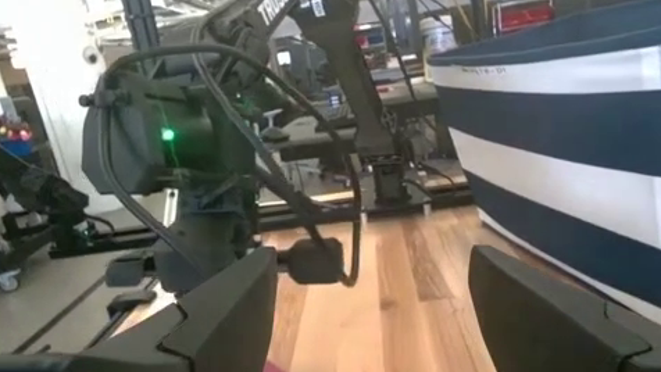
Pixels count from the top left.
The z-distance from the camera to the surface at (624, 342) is 6 cm.
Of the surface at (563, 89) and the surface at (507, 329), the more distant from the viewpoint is the surface at (563, 89).
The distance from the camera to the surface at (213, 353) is 6 cm.
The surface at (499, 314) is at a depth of 9 cm.
